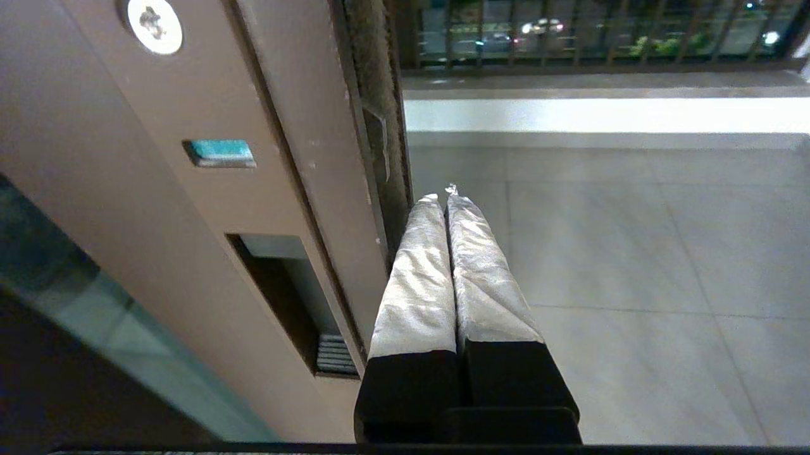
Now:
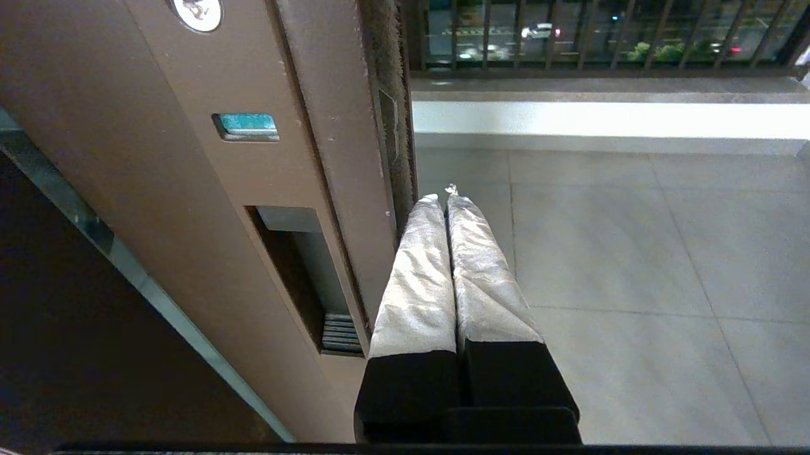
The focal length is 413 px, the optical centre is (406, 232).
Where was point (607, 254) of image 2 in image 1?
[604, 252]
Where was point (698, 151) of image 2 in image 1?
[696, 147]
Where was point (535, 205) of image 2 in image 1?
[532, 203]
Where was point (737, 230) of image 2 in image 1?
[735, 226]
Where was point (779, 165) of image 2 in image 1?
[778, 159]
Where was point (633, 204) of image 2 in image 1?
[630, 201]
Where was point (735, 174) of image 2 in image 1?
[734, 169]
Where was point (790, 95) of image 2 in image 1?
[788, 89]
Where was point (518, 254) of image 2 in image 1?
[514, 254]
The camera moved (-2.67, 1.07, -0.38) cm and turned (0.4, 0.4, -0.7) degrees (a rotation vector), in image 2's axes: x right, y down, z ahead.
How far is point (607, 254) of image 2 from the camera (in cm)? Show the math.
In image 1: (604, 252)
Lens distortion: small
Corrected for the turn = (604, 252) rotated by (-0.4, -0.4, 0.7) degrees = (600, 257)
Disparity in x = 600 - 607 = -7 px, too small to triangulate
Estimated depth ≈ 151.8 cm
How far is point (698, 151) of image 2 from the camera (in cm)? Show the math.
In image 1: (696, 147)
Lens distortion: small
Corrected for the turn = (696, 147) rotated by (-0.4, -0.4, 0.7) degrees = (692, 154)
Disparity in x = 692 - 698 = -6 px, too small to triangulate
Estimated depth ≈ 181.7 cm
